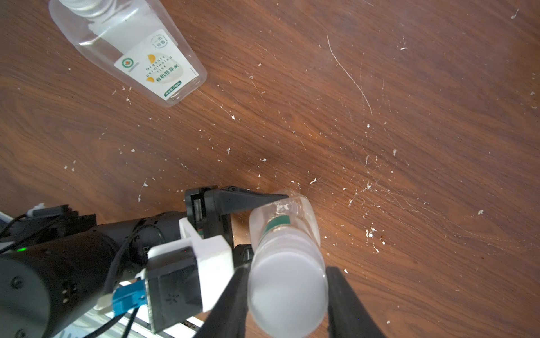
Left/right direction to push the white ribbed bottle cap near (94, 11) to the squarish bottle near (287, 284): right.
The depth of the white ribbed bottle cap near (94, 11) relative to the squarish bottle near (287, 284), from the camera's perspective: farther.
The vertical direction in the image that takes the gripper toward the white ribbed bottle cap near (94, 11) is up.
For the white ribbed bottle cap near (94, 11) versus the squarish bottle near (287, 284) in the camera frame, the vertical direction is up.
